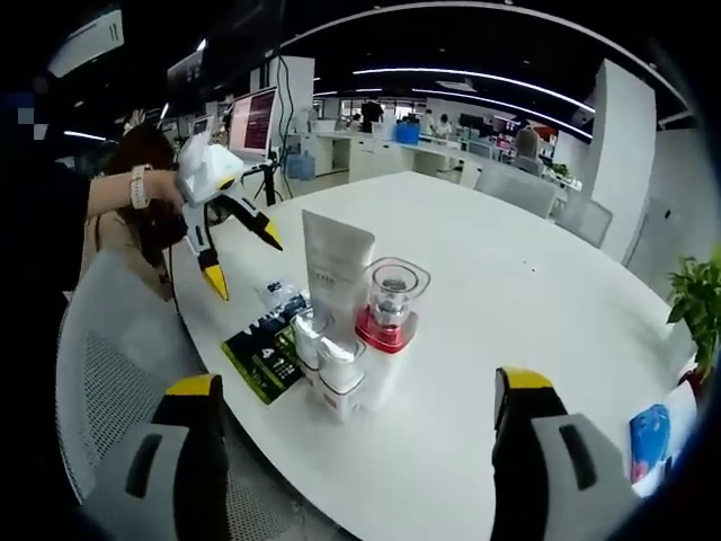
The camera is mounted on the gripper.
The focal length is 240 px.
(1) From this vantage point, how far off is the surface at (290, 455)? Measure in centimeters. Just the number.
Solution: 16.9
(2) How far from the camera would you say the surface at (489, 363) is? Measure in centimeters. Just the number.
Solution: 26.4
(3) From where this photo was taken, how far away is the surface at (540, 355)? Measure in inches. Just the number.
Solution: 10.4
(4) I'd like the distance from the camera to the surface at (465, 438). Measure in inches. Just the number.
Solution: 7.2
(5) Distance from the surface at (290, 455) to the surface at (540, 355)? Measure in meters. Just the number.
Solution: 0.357
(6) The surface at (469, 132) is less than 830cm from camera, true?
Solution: Yes.
